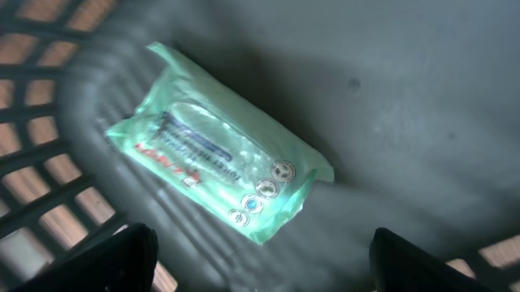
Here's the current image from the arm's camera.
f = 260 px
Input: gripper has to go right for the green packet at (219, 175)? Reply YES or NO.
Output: NO
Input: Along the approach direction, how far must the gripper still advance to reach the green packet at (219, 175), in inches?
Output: 2.5
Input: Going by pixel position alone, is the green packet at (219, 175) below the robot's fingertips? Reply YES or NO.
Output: NO
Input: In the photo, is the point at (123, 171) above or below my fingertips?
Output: above
